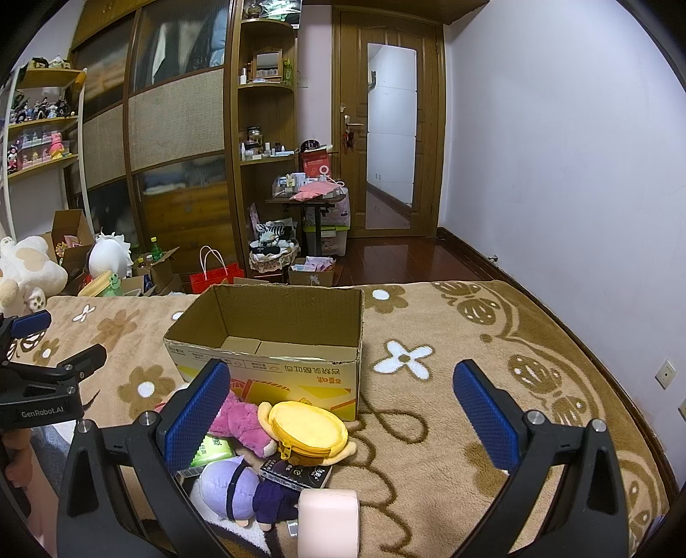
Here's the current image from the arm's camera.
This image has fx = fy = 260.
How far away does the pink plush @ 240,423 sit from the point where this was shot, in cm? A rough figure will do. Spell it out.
twenty-four centimetres
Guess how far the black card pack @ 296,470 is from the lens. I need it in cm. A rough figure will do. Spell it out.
twenty-two centimetres
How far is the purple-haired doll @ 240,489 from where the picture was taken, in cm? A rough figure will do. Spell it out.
eighteen centimetres
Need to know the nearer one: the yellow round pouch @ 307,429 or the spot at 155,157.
the yellow round pouch @ 307,429
